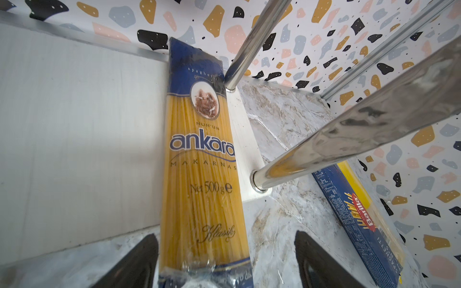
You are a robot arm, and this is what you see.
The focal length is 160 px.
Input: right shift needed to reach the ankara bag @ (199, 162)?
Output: no
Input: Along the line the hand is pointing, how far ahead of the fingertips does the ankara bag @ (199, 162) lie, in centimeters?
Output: 7.7
